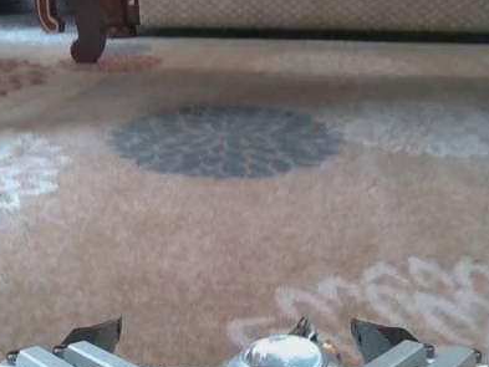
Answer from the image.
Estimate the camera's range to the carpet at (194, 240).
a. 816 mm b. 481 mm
b
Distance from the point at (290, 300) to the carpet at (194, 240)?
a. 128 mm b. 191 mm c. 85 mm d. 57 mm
a
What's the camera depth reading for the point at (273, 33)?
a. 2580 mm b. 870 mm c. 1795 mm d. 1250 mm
c
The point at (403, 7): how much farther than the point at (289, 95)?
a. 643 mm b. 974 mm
a
